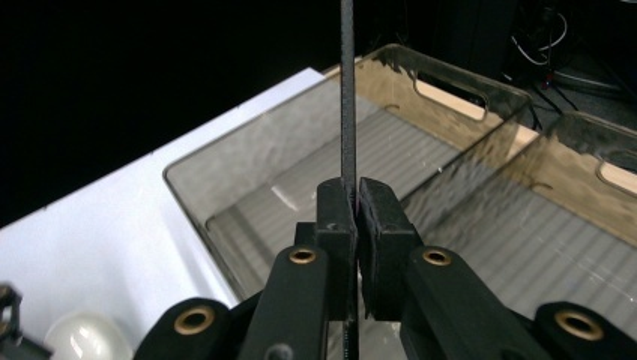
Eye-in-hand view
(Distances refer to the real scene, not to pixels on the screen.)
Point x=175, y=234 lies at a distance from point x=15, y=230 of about 192 mm.
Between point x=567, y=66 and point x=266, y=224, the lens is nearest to point x=266, y=224.
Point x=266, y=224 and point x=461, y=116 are 217 mm apart.
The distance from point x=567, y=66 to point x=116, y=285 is 1781 mm.
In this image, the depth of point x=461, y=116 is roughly 320 mm.
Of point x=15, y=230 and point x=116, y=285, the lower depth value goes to point x=116, y=285.
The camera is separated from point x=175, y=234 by 315 mm.
